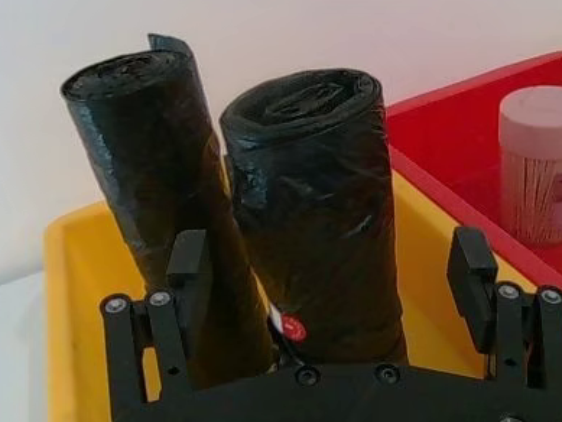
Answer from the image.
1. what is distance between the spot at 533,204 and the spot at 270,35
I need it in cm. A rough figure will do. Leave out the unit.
22
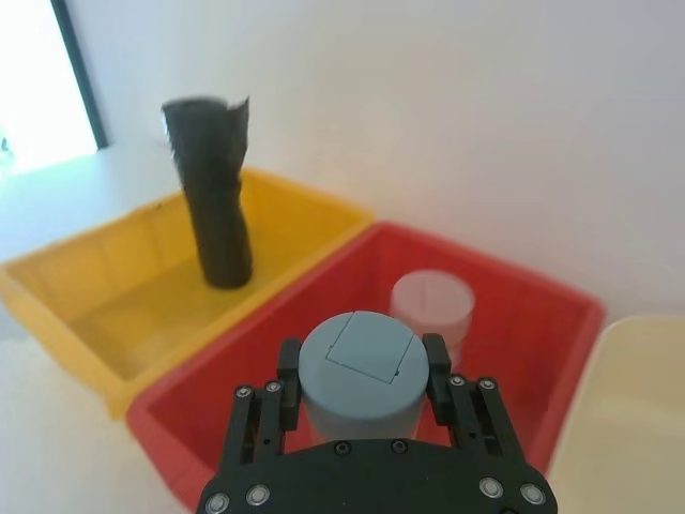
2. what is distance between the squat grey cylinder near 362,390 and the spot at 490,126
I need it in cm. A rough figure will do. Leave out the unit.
27
